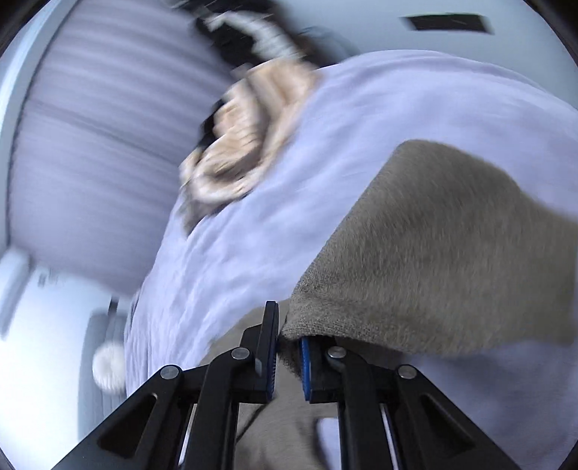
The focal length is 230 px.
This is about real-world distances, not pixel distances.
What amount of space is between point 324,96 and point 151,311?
4.419 ft

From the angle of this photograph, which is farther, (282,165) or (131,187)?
(131,187)

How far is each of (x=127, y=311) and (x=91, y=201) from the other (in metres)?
0.98

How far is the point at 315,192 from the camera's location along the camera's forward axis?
0.29 m

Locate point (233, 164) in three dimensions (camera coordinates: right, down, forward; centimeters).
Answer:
(-12.4, -15.9, 49.8)

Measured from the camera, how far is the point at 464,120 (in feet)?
0.48

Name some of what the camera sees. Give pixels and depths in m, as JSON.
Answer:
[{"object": "sheet", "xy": [367, 125], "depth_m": 0.244}]

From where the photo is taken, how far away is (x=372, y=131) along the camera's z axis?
0.23m

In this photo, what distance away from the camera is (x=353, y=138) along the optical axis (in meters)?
0.26

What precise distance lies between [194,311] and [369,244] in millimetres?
533

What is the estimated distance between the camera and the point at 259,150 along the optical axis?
0.46 meters

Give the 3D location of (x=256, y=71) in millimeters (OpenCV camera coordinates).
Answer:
(-69, -363, 419)

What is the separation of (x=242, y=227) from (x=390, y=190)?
34.6 cm

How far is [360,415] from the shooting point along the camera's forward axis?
0.143 feet

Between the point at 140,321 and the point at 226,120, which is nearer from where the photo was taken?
the point at 226,120

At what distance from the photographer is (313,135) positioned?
32.9 cm

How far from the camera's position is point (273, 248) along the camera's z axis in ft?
1.12
